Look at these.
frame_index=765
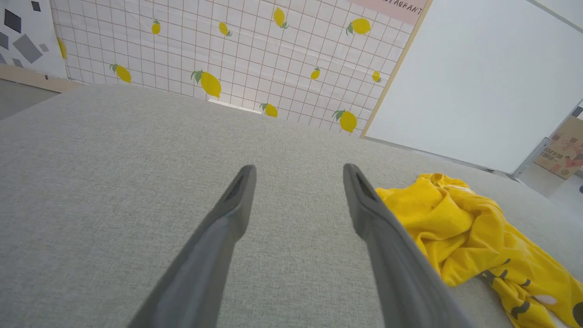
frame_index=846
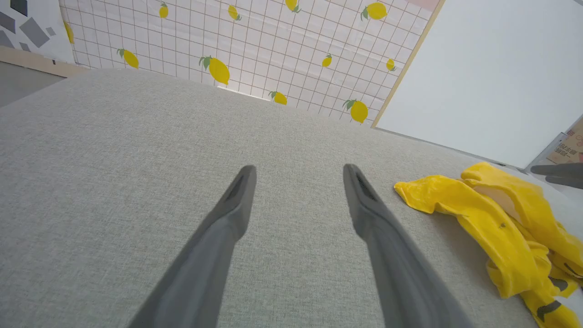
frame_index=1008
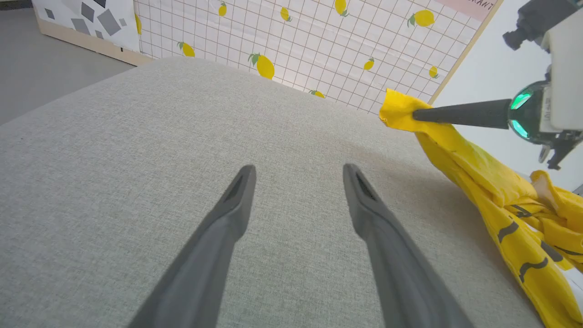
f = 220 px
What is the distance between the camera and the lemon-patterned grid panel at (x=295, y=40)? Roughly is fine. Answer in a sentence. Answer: The camera sees the lemon-patterned grid panel at (x=295, y=40) at a depth of 85 cm.
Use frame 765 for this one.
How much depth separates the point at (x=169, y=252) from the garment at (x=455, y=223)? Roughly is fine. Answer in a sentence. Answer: Behind the point at (x=169, y=252), at a greater camera distance, sits the garment at (x=455, y=223), by 4 cm.
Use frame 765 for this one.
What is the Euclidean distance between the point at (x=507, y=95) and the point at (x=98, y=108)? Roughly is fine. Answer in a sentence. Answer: The distance from the point at (x=507, y=95) to the point at (x=98, y=108) is 158 cm.
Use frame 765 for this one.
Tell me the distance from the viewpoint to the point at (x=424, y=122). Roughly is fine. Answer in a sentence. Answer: The point at (x=424, y=122) is at a depth of 116 cm.
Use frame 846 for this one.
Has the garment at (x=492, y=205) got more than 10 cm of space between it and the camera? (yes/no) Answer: yes
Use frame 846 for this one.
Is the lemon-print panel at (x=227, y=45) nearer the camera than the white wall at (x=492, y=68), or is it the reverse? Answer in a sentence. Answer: Comparing the lemon-print panel at (x=227, y=45) and the white wall at (x=492, y=68), the smaller distance from the camera belongs to the lemon-print panel.
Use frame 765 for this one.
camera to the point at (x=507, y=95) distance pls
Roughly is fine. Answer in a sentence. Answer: Relative to the camera, the point at (x=507, y=95) sits at a depth of 106 cm.
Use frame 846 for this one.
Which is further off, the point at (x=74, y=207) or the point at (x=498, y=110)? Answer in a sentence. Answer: Of the point at (x=74, y=207) and the point at (x=498, y=110), the more remote from the camera is the point at (x=498, y=110).
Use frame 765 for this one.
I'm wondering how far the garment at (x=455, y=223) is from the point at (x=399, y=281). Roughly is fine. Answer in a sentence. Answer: The distance of the point at (x=399, y=281) from the garment at (x=455, y=223) is about 21 cm.
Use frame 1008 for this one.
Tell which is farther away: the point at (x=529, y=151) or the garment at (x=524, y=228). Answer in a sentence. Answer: Between the point at (x=529, y=151) and the garment at (x=524, y=228), the more distant from the lens is the point at (x=529, y=151).
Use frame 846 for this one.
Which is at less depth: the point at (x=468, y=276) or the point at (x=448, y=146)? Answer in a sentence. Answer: Between the point at (x=468, y=276) and the point at (x=448, y=146), the one closer to the camera is the point at (x=468, y=276).
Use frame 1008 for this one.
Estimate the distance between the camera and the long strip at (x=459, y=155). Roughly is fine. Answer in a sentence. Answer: Relative to the camera, the long strip at (x=459, y=155) sits at a depth of 23 cm.
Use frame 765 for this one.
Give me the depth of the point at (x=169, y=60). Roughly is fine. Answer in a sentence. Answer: The point at (x=169, y=60) lies at roughly 83 cm from the camera.
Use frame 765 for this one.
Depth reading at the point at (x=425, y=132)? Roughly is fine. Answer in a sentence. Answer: From where the picture was taken, the point at (x=425, y=132) is about 119 cm away.
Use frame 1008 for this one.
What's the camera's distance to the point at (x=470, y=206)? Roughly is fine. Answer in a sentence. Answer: Seen from the camera, the point at (x=470, y=206) lies at a depth of 28 cm.
